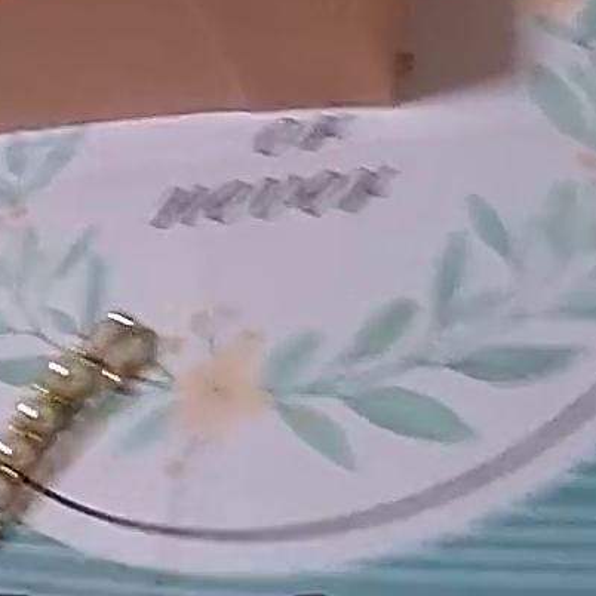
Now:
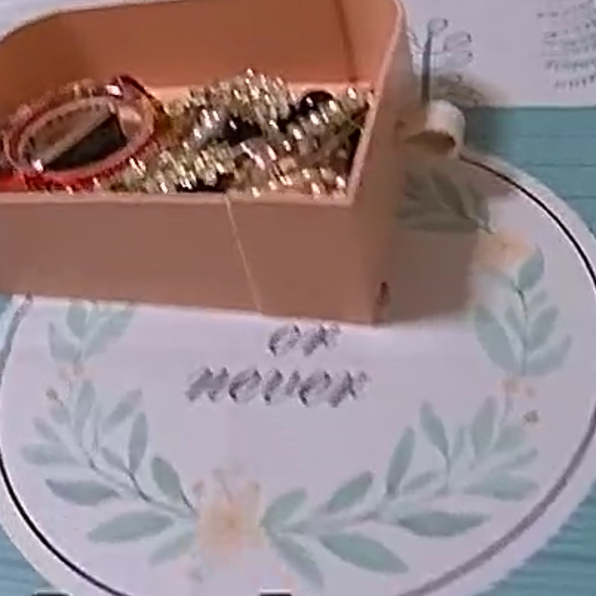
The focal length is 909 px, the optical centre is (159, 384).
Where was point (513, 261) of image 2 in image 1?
[570, 8]
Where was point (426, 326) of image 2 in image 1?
[465, 99]
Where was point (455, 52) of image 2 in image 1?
out of view
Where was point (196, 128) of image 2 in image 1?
out of view
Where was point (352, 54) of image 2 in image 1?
out of view
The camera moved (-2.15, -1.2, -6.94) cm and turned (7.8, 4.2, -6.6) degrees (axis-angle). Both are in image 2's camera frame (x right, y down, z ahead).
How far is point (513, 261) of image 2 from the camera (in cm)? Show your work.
In image 1: (570, 8)
Lens distortion: too large to triangulate
Estimated depth ~ 26.7 cm
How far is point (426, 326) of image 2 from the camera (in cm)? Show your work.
In image 1: (465, 99)
Lens distortion: too large to triangulate
Estimated depth ~ 26.2 cm
